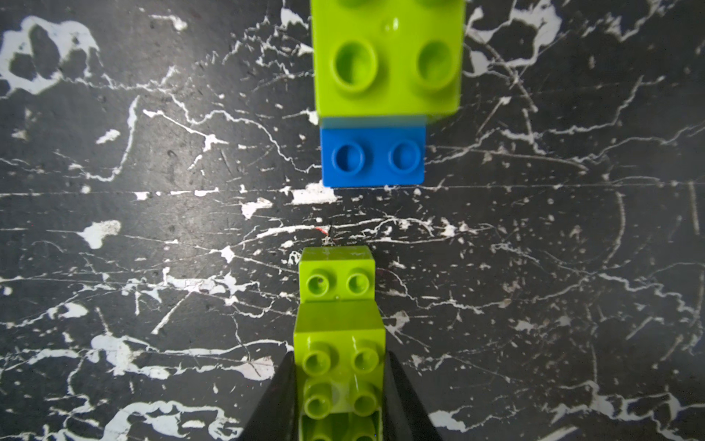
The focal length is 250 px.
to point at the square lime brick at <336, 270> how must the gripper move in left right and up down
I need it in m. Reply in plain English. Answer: Pointing the fingers straight at the square lime brick at <336, 270> calls for a shift of 0.003 m left and 0.029 m up.
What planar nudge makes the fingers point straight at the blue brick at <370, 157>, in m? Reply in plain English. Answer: For the TCP to aim directly at the blue brick at <370, 157>, the required in-plane correction is 0.008 m right and 0.071 m up.
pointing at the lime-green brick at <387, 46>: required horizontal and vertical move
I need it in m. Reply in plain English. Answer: To point right at the lime-green brick at <387, 46>, I need to shift 0.009 m right and 0.095 m up.
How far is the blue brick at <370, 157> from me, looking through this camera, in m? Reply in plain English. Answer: The camera sees the blue brick at <370, 157> at a depth of 0.074 m.
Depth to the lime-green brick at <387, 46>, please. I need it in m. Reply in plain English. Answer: By my estimate, the lime-green brick at <387, 46> is 0.051 m from the camera.
